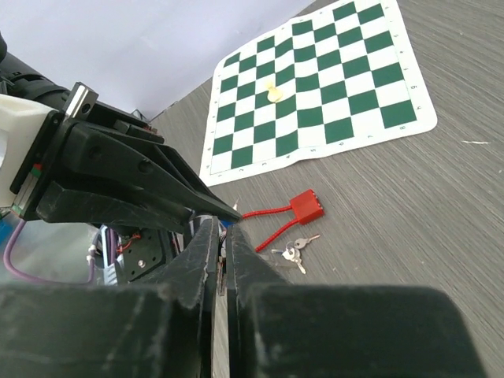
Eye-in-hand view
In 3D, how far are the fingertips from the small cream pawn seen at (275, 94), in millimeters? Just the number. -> 444
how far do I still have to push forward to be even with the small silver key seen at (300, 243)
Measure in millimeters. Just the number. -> 125
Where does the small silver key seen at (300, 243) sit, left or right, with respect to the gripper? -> right
